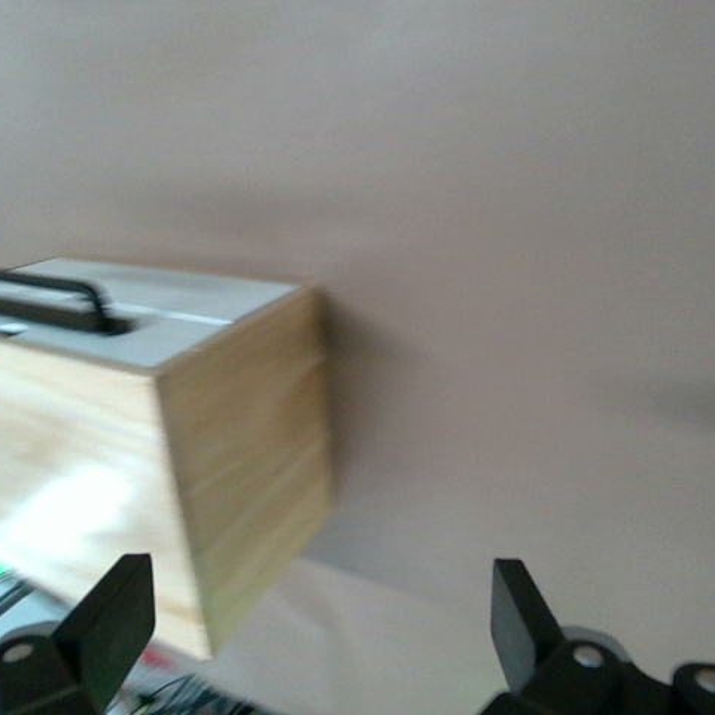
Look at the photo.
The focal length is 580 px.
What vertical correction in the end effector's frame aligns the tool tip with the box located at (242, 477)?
7.1 cm down
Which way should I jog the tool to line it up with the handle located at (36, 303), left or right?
Left
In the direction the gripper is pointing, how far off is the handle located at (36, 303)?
33.5 cm
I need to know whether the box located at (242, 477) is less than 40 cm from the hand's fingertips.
Yes
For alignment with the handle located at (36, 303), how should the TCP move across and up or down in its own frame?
26.6 cm to the left, 7.0 cm up
